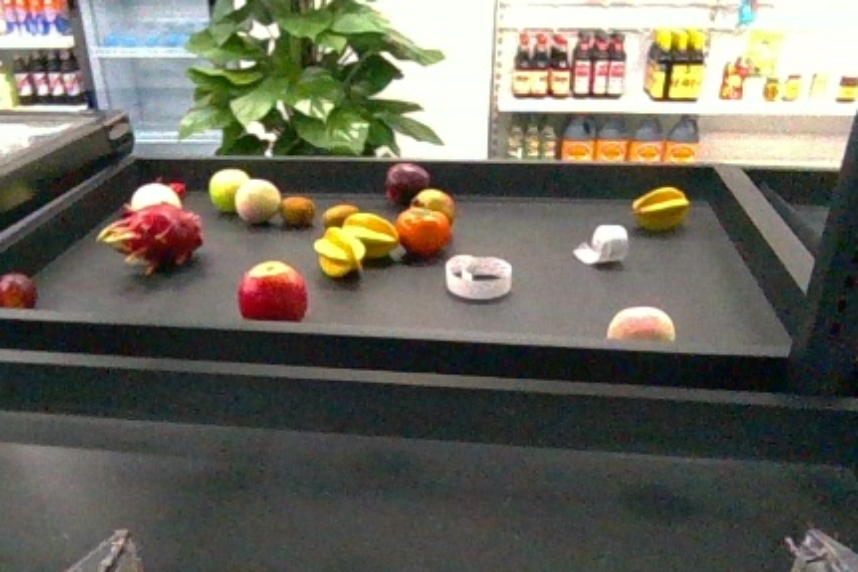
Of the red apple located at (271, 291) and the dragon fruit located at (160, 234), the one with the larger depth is the dragon fruit.
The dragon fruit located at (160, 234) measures 126 mm across.
